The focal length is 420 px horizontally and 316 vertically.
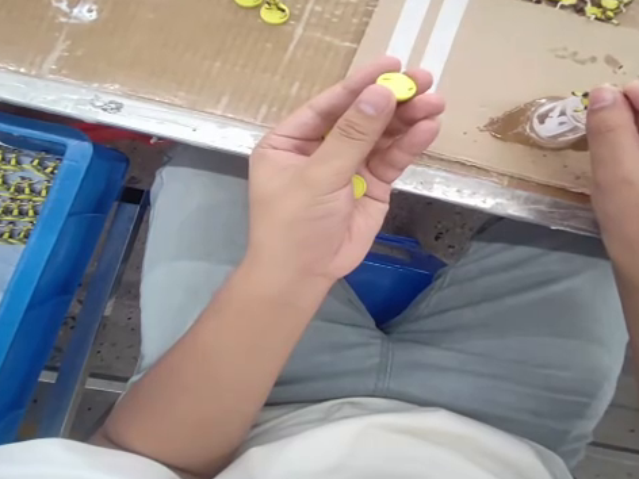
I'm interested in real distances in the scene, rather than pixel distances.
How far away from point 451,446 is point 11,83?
0.420 metres

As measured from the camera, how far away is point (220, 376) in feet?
0.812

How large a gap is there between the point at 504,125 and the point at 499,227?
9.69 inches

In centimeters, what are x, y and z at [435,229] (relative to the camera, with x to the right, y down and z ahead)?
(27.5, -3.5, 99.5)

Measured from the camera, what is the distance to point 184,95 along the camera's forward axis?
0.247 m

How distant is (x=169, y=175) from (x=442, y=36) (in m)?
0.280

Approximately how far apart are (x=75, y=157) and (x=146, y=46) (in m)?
0.167

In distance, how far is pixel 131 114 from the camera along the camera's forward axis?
0.822 ft

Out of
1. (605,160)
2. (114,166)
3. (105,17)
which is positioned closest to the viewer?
(605,160)

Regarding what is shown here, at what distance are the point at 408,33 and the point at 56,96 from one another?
8.84 inches

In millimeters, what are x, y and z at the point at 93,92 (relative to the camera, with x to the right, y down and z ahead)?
(-138, -120, 247)

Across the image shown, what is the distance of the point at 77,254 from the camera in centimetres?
47.1

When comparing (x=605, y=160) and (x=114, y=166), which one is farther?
(x=114, y=166)

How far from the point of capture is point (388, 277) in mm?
592

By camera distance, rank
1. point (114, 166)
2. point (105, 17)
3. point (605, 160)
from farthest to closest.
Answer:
point (114, 166), point (105, 17), point (605, 160)

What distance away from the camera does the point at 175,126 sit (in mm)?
252

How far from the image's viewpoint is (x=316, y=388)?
38.2 centimetres

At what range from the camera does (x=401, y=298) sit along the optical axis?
0.615 m

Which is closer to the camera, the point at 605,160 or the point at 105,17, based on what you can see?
the point at 605,160

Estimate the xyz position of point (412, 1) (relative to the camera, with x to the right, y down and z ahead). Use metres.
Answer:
(0.060, -0.199, 0.243)

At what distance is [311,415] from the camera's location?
36.0 centimetres

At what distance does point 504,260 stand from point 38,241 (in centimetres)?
42.8
